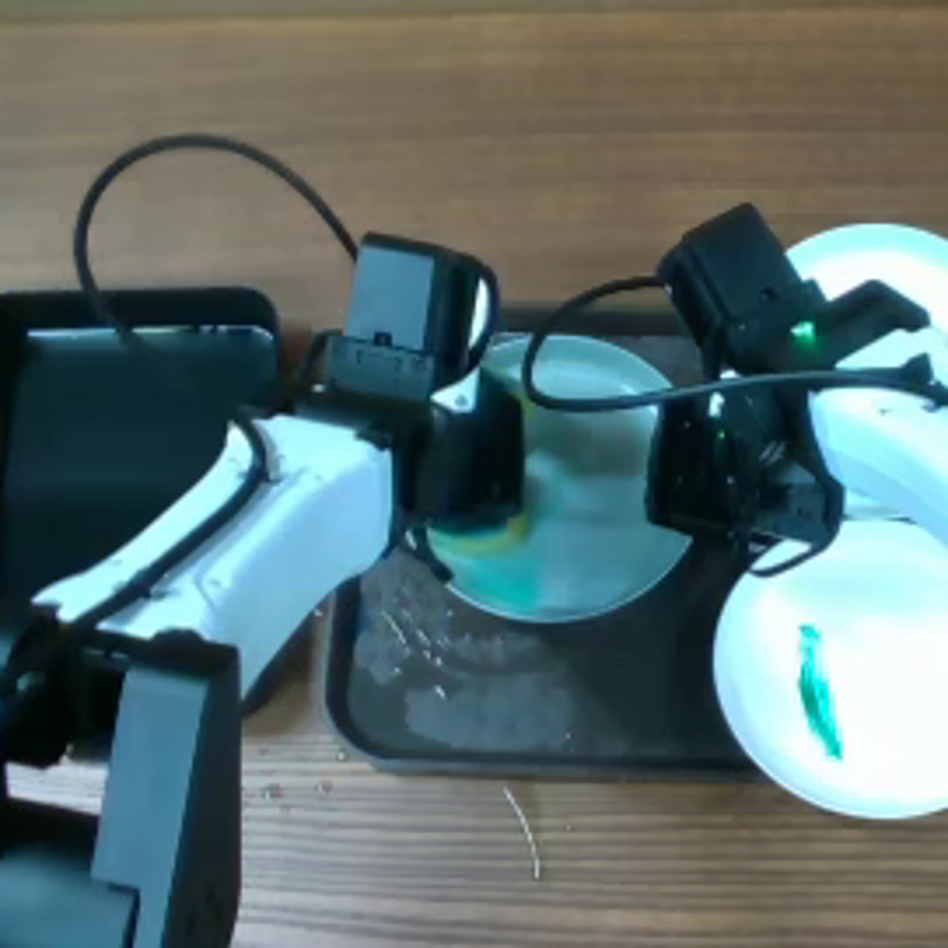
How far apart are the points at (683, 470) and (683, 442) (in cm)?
1.6
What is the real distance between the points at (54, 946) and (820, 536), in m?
0.49
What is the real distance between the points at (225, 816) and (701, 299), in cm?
37.5
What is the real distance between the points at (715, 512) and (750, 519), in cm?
1.9
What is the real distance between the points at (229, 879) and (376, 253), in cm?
31.7
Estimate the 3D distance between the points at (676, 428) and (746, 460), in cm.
6.7
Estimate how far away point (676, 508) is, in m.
0.84
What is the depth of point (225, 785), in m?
0.50
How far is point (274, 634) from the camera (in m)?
0.58
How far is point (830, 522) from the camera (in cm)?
86.4
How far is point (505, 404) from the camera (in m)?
0.84
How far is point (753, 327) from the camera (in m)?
0.74
